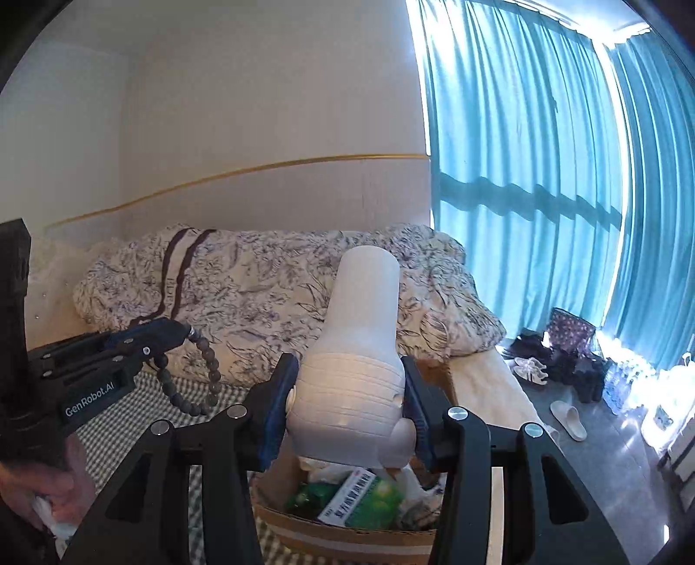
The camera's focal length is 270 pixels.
Find which of the green medicine carton at (x=360, y=499) and the white bottle at (x=356, y=370) lies farther from the camera. Use a full sentence.
Answer: Of the green medicine carton at (x=360, y=499) and the white bottle at (x=356, y=370), the one farther from the camera is the green medicine carton.
Point (x=375, y=124) to the white bottle at (x=356, y=370), how far? Round it. Use a full sentence.
Answer: Measured point to point, point (x=375, y=124) and the white bottle at (x=356, y=370) are 131 cm apart.
what's the real distance point (x=213, y=89) to the green medicine carton at (x=360, y=499)
Round it. Use a full sentence.
Answer: The estimated distance from the green medicine carton at (x=360, y=499) to point (x=213, y=89) is 181 cm.
For this image, determine the depth of point (x=375, y=124). Round it. Use a full sentence.
Answer: Point (x=375, y=124) sits 110 cm from the camera.
How far away does point (x=223, y=224) sit from the point where this was shot? Round it. Use a full sentence.
Answer: The distance from the camera to point (x=223, y=224) is 133 cm.
